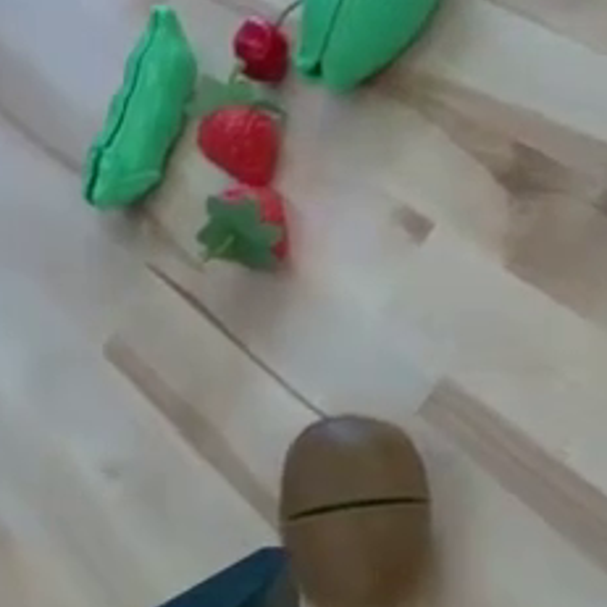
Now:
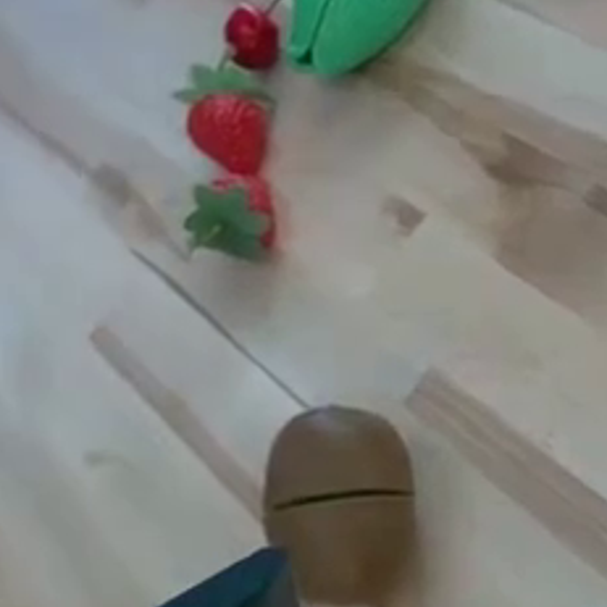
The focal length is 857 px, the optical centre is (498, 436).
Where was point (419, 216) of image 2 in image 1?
[428, 225]
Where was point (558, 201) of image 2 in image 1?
[568, 208]
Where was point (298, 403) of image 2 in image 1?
[313, 412]
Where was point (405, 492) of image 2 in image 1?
[421, 500]
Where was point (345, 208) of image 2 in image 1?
[356, 219]
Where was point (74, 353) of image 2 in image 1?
[90, 366]
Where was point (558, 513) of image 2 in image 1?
[572, 519]
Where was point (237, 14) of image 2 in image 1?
[246, 27]
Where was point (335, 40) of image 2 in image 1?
[344, 52]
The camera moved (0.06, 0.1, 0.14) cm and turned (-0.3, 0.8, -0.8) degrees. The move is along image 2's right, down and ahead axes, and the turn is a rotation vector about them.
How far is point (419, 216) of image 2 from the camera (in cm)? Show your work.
In image 1: (428, 225)
Lens distortion: small
Without the rotation = (428, 225) rotated by (0.3, -0.8, 0.8) degrees = (419, 219)
Shift in y = 219 - 216 = 3 px, too small to triangulate
Estimated depth ≈ 33.1 cm
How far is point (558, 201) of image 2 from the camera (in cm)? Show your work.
In image 1: (568, 208)
Lens distortion: small
Without the rotation = (568, 208) rotated by (0.3, -0.8, 0.8) degrees = (559, 204)
Shift in y = 204 - 201 = 3 px, too small to triangulate
Estimated depth ≈ 30.9 cm
